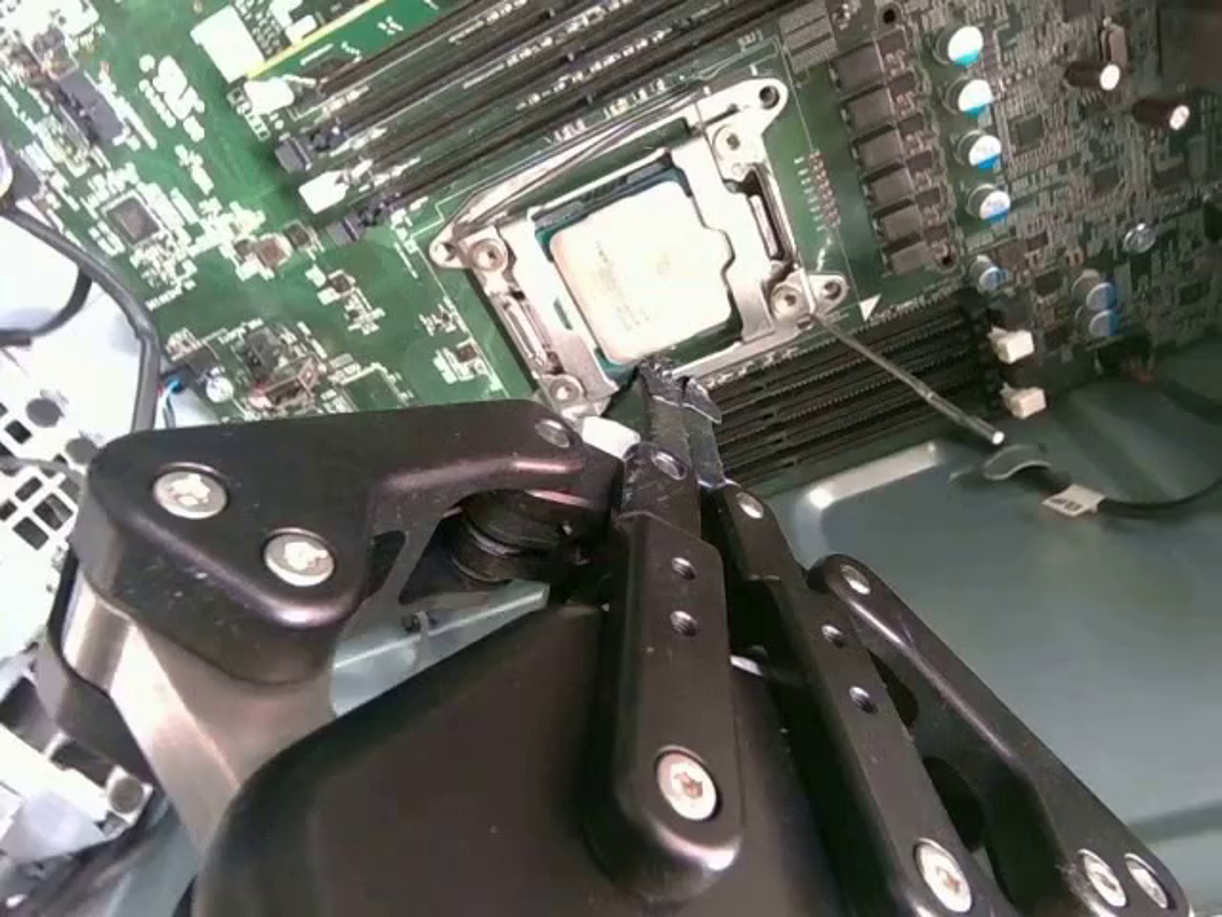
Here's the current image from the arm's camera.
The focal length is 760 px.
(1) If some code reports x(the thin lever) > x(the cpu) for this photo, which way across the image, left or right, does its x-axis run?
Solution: right
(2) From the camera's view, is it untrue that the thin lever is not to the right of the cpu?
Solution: yes
